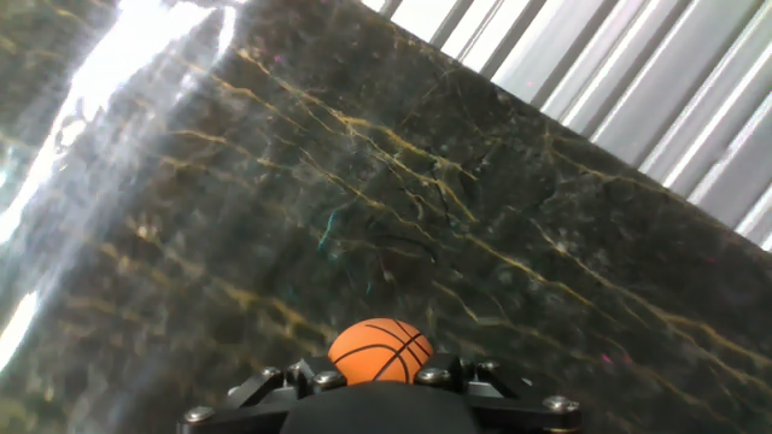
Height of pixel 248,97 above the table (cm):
0.0
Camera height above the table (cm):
38.0
